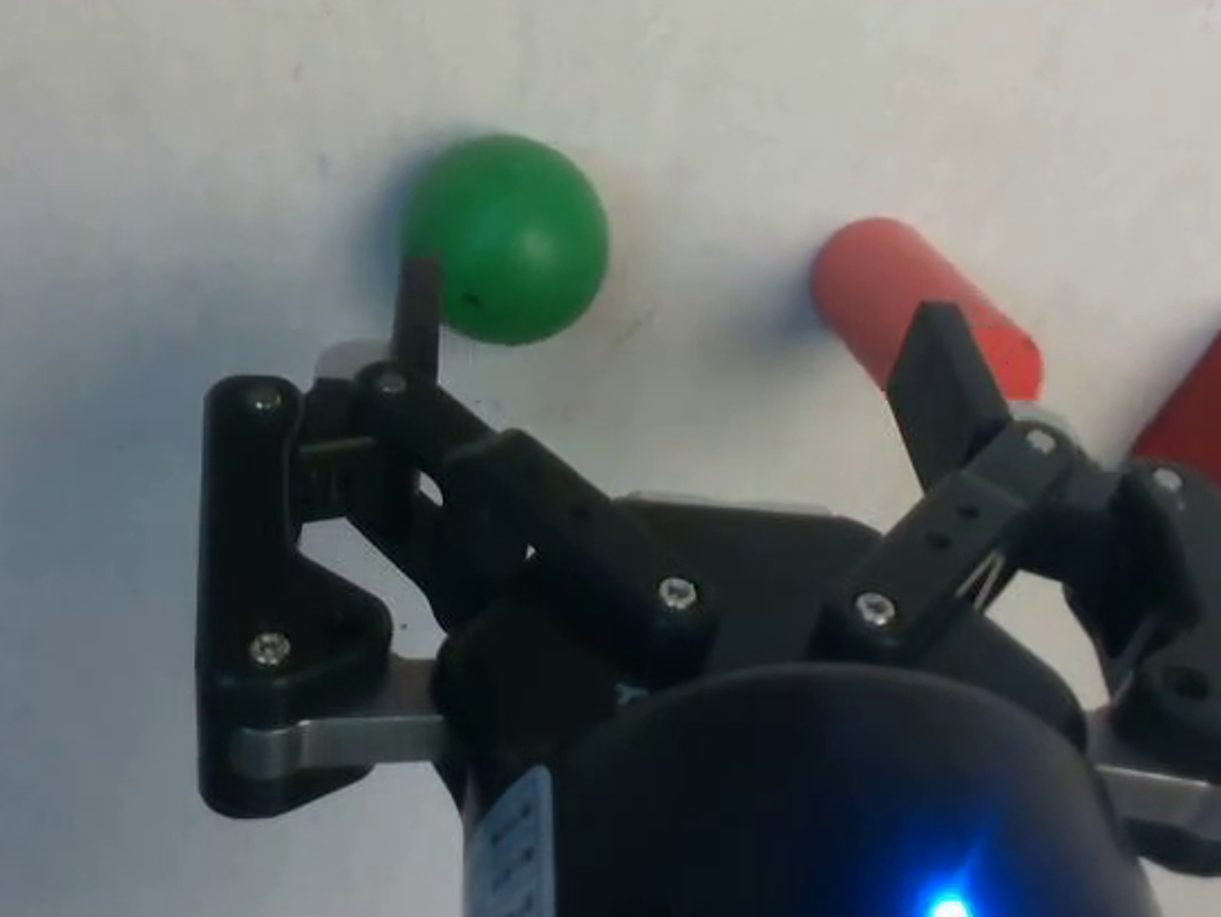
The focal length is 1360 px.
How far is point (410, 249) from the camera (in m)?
0.279
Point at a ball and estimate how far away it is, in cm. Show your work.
Location: (508, 238)
Opposite edges: (450, 145), (565, 327)
Size in the image = √((565 - 450)² + (327 - 145)²) = 215 px
Physical size ≈ 4.3 cm
Distance from the camera = focal length · physical size / size in the image = 1360 · 4.3 / 215 = 27.2 cm
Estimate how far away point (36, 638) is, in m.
0.351
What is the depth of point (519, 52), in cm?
28.6
